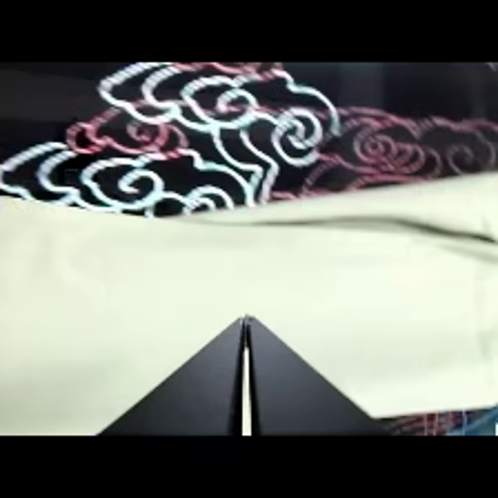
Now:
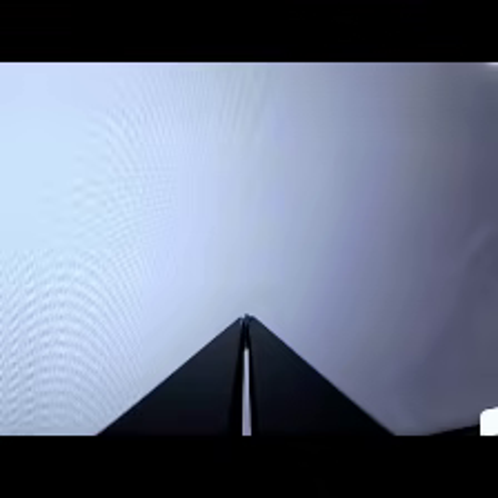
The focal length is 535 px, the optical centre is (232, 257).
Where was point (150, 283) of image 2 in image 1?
[197, 343]
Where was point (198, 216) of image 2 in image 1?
[256, 276]
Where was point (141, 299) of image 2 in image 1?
[186, 359]
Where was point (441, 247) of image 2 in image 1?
out of view
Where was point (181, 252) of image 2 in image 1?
[233, 312]
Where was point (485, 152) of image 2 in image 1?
out of view
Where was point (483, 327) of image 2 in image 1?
out of view
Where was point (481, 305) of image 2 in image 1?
out of view
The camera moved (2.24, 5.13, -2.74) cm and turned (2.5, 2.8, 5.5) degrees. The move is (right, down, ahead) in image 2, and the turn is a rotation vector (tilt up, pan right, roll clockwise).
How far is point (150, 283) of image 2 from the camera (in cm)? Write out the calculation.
In image 1: (197, 343)
Lens distortion: small
Corrected for the turn = (197, 343) rotated by (-2.5, -2.8, -5.5) degrees = (180, 372)
Parallax in y = 372 - 283 = 89 px
Pixels from centre = 372 - 257 = 115 px
Depth = (focal length * move down - pixels from centre * move ahead) / parallax = (535 * 5.13 - 115 * (-2.74)) / 89 = (2744.55 - (-315.1)) / 89 = 3059.65 / 89 = 34.4 cm
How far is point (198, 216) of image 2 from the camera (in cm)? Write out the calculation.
In image 1: (256, 276)
Lens distortion: small
Corrected for the turn = (256, 276) rotated by (-2.5, -2.8, -5.5) degrees = (233, 298)
Parallax in y = 298 - 216 = 82 px
Pixels from centre = 298 - 257 = 41 px
Depth = (focal length * move down - pixels from centre * move ahead) / parallax = (535 * 5.13 - 41 * (-2.74)) / 82 = (2744.55 - (-112.34)) / 82 = 2856.89 / 82 = 34.8 cm
